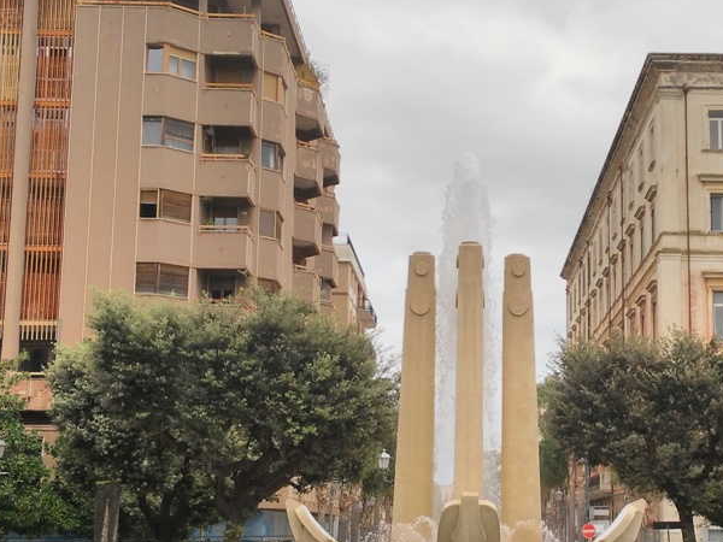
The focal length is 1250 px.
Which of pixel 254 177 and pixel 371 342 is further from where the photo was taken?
pixel 254 177

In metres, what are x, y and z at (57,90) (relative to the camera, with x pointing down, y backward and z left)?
(-6.83, -49.77, 11.49)

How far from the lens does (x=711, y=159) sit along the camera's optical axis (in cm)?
4722

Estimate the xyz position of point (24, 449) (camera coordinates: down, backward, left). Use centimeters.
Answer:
(596, -4287, 1108)

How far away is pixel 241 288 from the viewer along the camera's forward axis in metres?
45.1

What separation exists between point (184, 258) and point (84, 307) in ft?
13.1

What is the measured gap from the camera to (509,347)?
1828cm

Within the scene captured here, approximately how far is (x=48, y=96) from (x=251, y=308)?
1506 centimetres

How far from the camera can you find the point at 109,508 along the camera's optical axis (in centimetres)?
3008

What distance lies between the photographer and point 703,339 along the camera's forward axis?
42630 millimetres

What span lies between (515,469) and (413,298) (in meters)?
3.01

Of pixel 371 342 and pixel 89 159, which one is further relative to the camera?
pixel 89 159

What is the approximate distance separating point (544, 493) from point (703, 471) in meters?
35.6

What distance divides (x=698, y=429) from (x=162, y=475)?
1552 cm

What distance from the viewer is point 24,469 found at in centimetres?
4246

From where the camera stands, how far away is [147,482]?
123ft

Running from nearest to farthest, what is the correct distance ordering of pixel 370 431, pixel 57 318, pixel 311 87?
pixel 370 431 → pixel 57 318 → pixel 311 87

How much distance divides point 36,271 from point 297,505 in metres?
32.7

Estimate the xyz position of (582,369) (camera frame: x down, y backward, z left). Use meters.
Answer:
(2.98, -37.48, -6.69)

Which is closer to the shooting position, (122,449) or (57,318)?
(122,449)

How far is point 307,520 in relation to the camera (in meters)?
17.5

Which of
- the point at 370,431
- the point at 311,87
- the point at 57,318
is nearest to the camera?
the point at 370,431

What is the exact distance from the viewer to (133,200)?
47.6m
